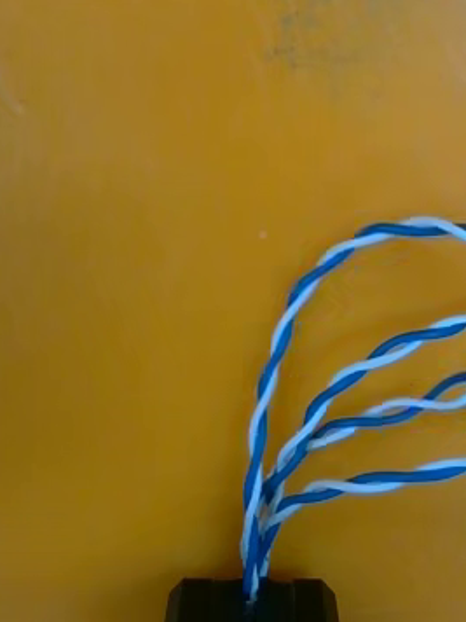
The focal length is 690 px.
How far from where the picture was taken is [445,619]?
4.13 inches

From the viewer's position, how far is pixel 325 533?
101 mm

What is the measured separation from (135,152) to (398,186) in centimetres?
3.3

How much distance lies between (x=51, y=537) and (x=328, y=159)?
6.6 centimetres

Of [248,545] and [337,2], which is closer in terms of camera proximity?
[337,2]

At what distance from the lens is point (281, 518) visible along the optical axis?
100 mm

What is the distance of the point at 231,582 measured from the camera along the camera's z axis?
0.328ft

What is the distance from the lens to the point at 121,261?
0.294 ft

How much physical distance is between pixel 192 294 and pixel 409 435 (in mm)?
36

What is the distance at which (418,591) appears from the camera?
10.3 cm

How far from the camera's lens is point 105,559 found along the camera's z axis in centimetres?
10.2

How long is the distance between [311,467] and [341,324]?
0.021 metres

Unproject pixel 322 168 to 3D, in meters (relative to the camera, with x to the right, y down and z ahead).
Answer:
(0.011, -0.018, 0.086)

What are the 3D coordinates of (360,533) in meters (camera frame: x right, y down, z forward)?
(0.018, 0.032, 0.101)

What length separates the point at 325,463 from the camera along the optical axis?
98 mm

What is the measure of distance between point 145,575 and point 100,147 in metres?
0.061

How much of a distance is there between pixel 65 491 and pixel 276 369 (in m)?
0.035

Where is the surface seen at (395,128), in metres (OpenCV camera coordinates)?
(0.020, -0.023, 0.084)

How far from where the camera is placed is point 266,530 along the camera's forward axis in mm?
101
